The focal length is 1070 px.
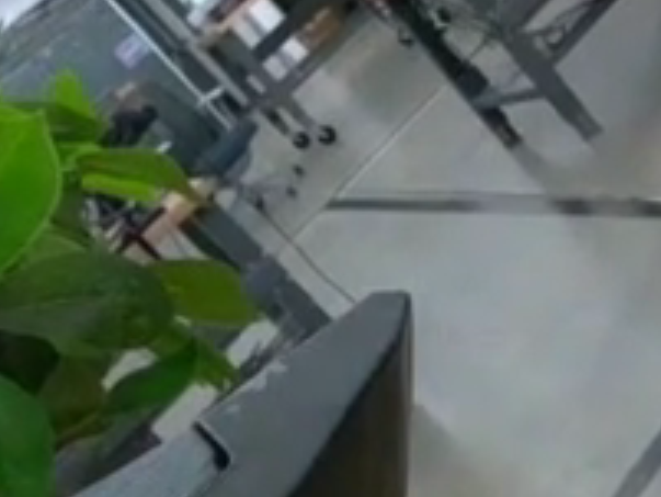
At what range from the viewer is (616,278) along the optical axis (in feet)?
9.45

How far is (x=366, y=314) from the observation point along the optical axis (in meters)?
0.10

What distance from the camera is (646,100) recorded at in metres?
3.69

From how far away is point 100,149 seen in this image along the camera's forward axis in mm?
329

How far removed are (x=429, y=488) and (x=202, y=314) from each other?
2.53 m

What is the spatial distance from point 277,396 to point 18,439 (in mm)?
180

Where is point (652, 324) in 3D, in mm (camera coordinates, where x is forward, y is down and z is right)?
(2547, 187, 792)

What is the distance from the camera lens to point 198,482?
7.0 cm

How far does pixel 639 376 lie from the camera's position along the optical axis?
95.02 inches

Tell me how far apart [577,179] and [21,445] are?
3.48m

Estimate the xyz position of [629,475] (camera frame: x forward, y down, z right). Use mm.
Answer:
(2156, 466, 617)

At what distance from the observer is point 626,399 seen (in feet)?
7.80

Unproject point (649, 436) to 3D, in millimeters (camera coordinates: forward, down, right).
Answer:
(2203, 396, 674)

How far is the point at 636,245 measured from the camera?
2.94 m

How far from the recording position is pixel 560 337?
2.83 metres
